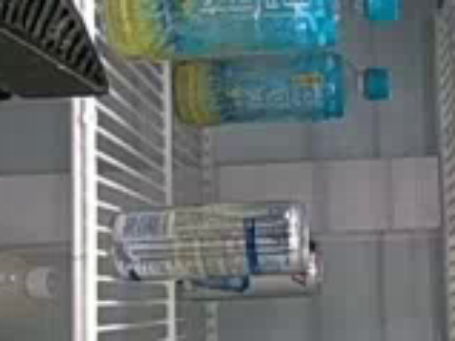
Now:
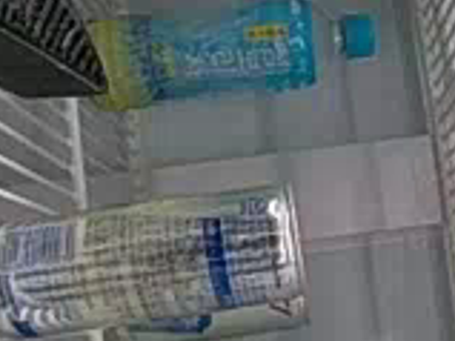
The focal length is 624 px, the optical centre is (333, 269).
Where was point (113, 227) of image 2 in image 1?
[190, 218]
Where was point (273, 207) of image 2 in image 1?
[288, 214]
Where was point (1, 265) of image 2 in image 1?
[123, 235]
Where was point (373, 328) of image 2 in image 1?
[378, 304]
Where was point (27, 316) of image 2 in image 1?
[135, 268]
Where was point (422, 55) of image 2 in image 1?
[438, 92]
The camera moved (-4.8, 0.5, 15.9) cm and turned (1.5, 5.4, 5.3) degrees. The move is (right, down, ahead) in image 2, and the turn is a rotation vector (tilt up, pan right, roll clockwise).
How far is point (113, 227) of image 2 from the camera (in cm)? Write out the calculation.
Same point in image 1: (190, 218)
Lens distortion: small
Without the rotation = (190, 218) rotated by (-1.5, -5.4, -5.3) degrees = (123, 250)
Shift in y = 250 - 227 = 23 px
Pixels from centre = 250 - 269 = -19 px
Depth = (focal length * move down - pixels from centre * move ahead) / shift = (624 * 0.5 - (-19) * 15.9) / 23 = (312 - (-302.1)) / 23 = 614.1 / 23 = 26.7 cm
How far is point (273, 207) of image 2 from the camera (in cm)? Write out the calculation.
Same point in image 1: (288, 214)
Lens distortion: small
Without the rotation = (288, 214) rotated by (-1.5, -5.4, -5.3) degrees = (224, 237)
Shift in x = 224 - 273 = -49 px
Pixels from centre = 224 - 333 = -109 px
Depth = (focal length * move right - pixels from centre * move ahead) / shift = (624 * (-4.8) - (-109) * 15.9) / (-49) = (-2995.2 - (-1733.1)) / (-49) = -1262.1 / (-49) = 25.8 cm
